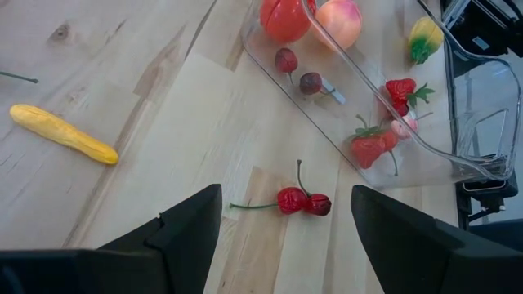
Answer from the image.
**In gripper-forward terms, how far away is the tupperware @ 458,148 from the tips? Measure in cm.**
About 25.6 cm.

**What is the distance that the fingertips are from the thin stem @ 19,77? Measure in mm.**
About 196 mm.

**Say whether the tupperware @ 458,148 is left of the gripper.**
No.

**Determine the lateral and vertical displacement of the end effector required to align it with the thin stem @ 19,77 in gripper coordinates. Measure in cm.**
17.3 cm left, 4.1 cm up.

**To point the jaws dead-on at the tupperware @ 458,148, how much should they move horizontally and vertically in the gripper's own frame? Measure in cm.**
26.7 cm right, 7.0 cm down.

